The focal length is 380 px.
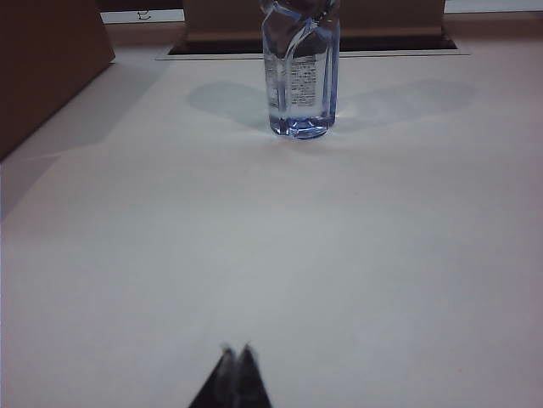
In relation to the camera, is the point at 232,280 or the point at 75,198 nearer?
the point at 232,280

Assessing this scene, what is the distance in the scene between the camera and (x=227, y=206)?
0.286 meters

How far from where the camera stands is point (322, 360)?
0.195 metres

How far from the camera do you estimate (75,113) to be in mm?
413

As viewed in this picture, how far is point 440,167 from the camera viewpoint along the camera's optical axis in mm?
306

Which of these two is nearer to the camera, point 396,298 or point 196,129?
point 396,298

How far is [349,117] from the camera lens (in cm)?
37.3

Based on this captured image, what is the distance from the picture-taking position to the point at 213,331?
0.692ft

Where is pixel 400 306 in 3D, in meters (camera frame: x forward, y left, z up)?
(0.215, -0.069, -0.058)

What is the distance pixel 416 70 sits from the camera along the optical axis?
1.449 feet

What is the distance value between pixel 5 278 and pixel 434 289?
0.871 ft

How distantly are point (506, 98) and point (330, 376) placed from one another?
335 mm

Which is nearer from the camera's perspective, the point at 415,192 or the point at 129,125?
the point at 415,192

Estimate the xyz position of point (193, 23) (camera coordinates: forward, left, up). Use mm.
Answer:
(578, 124, 267)

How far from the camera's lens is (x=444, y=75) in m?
0.428

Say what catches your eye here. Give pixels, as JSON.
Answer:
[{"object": "mineral water bottle", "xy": [300, 68]}]

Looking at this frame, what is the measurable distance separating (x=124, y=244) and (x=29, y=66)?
9.31 inches

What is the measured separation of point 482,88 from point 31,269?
16.95 inches
